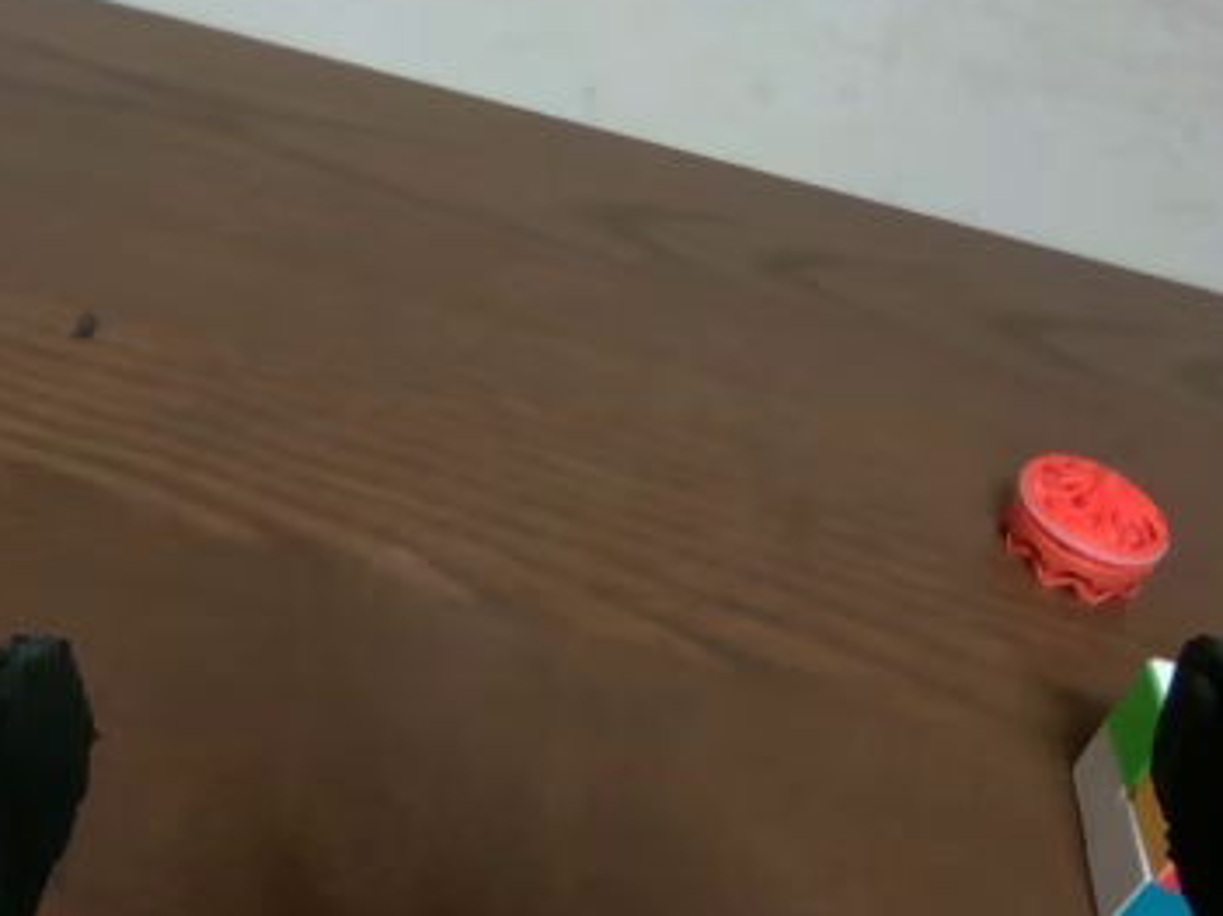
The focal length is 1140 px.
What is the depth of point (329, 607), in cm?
31.1
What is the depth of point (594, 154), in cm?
58.7
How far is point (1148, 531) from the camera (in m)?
0.379
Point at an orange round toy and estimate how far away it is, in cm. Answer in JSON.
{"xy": [1088, 527], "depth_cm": 37.6}
